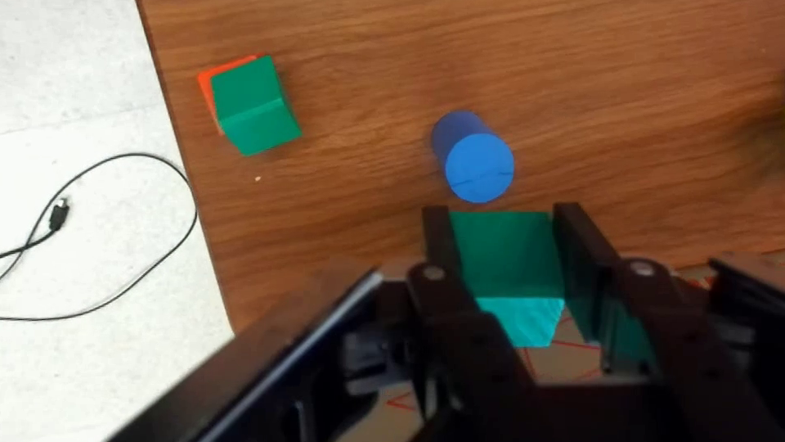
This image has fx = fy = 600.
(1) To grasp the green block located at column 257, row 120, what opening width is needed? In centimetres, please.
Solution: 3.0 cm
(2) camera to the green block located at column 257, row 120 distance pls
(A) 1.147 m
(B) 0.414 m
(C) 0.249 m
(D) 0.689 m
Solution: C
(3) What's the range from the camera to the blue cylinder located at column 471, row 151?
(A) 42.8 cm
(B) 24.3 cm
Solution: B
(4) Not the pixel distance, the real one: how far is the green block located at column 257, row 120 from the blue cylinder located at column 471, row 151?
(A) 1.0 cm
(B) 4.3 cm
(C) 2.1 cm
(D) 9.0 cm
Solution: D
